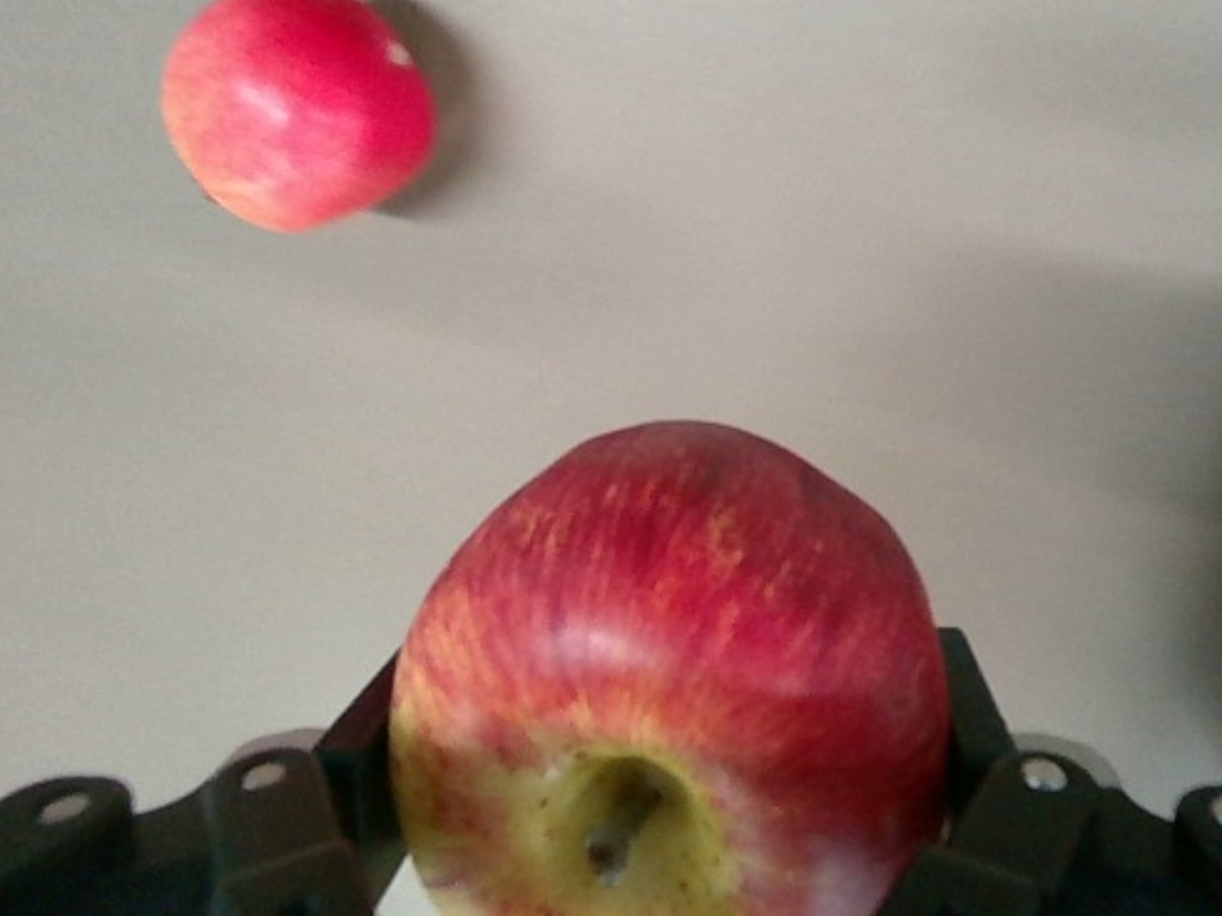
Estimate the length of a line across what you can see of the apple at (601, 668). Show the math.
True size ≈ 6.8 cm
Edge pixels: (396, 668), (942, 668)
Size in the image = 942 - 396 = 546 px
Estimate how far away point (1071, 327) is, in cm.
32.4
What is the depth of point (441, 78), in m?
0.34
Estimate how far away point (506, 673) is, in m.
0.11
